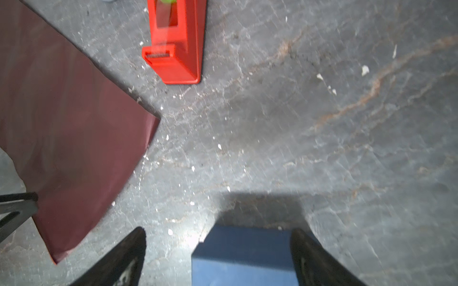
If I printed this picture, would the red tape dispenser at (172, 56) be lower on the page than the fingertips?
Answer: No.
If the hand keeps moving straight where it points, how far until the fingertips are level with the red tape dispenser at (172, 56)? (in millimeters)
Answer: 140 mm forward.
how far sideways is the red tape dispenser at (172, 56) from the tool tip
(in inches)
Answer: Around 2.0 in to the left.
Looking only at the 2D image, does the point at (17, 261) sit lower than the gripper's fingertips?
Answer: Yes.
